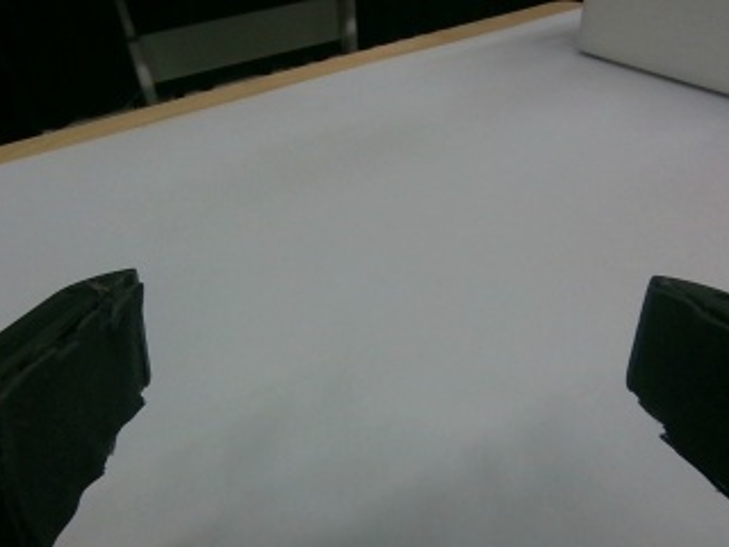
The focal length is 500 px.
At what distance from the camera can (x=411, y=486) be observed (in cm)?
16.1

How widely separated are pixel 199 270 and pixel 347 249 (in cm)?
7.6

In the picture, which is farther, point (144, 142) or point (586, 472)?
point (144, 142)

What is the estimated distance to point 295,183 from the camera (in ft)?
1.02

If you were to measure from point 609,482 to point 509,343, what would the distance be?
6.2 cm

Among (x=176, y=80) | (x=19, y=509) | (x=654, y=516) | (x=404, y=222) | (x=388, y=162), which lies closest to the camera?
(x=19, y=509)

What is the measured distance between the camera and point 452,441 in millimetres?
173

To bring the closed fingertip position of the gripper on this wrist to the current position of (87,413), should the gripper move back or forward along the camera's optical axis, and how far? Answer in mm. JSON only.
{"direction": "back", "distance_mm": 43}

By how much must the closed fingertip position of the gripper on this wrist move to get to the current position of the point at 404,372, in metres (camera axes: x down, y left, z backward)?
(0.031, -0.011, -0.082)

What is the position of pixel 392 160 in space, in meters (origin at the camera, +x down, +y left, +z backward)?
(-0.074, -0.018, -0.327)

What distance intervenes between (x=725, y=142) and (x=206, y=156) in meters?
0.34

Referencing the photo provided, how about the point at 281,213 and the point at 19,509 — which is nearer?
the point at 19,509

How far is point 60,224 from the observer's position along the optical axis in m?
0.29

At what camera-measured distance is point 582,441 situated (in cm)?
17.2

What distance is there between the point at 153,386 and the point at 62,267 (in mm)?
108

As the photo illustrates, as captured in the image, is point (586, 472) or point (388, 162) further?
point (388, 162)

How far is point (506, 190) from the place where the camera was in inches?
11.55

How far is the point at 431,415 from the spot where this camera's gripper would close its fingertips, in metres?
0.08

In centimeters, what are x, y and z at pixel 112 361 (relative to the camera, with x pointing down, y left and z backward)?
(1.4, 4.0, -7.7)

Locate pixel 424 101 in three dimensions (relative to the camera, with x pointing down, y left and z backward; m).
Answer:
(-0.138, -0.048, -0.398)

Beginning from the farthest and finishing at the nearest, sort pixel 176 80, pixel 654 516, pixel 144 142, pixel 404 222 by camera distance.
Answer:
pixel 176 80
pixel 144 142
pixel 404 222
pixel 654 516

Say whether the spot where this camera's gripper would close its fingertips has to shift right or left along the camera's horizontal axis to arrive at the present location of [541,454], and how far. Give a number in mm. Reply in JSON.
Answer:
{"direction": "right", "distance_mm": 55}

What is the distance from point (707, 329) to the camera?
75 millimetres

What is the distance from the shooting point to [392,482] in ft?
0.53

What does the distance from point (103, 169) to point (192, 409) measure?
22.8 cm

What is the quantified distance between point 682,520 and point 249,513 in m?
0.13

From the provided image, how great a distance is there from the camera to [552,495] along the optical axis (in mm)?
158
